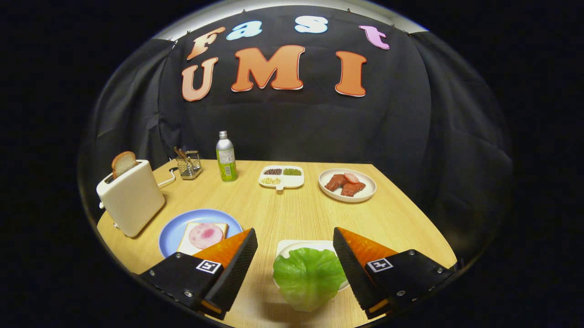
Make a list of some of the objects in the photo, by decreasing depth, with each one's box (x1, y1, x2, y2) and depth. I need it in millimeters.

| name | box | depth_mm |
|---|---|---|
| white divided plate | [258, 165, 304, 190] | 501 |
| metal wire basket | [176, 150, 203, 180] | 483 |
| brown meat piece | [325, 174, 348, 191] | 481 |
| white divided plate | [318, 169, 376, 203] | 458 |
| green bottle | [216, 131, 237, 181] | 448 |
| brown meat piece | [341, 182, 366, 197] | 443 |
| white divided plate | [276, 240, 349, 292] | 253 |
| pink ham slice | [189, 223, 224, 249] | 228 |
| white bread slice | [177, 222, 228, 255] | 190 |

